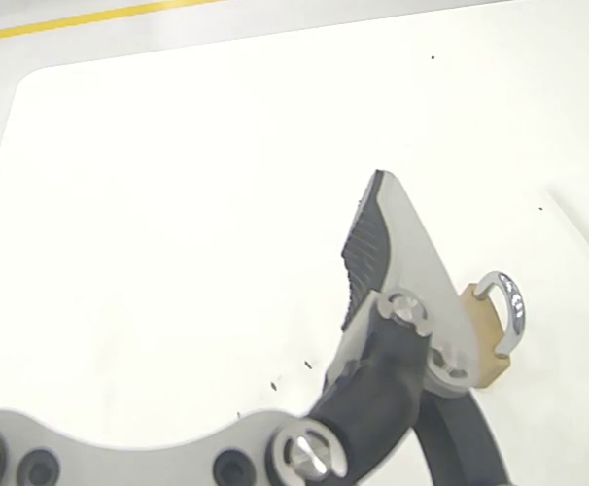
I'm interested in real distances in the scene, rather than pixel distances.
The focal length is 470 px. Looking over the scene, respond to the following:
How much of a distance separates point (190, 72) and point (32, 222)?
219mm

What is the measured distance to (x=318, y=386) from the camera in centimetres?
29.2

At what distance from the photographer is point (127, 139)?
0.387 metres

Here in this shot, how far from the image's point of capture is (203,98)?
16.64 inches

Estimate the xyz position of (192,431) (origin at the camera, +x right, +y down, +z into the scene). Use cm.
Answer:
(-5.6, 10.4, 27.2)

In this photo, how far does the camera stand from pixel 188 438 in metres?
0.269

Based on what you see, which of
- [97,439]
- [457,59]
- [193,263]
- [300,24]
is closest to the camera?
[97,439]

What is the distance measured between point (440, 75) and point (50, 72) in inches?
15.25

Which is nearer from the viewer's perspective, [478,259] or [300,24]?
[478,259]

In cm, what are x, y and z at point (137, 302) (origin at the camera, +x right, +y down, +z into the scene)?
(-10.2, 4.2, 30.7)

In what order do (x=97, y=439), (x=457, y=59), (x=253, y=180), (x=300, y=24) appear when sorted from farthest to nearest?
(x=300, y=24), (x=457, y=59), (x=253, y=180), (x=97, y=439)

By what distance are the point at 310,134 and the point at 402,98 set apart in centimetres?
9.3

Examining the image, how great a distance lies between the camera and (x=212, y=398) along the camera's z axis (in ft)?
0.927

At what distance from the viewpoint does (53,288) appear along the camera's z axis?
0.306 meters

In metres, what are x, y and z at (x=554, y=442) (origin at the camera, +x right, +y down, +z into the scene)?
(0.126, 0.098, 0.291)

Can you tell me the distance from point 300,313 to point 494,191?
0.171m

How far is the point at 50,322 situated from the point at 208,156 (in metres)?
0.179

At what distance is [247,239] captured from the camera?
1.118 feet

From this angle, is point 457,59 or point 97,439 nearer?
point 97,439

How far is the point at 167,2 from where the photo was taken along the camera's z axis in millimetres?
1968

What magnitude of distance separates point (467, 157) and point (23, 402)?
35.7cm

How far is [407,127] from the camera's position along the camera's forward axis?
0.413 m
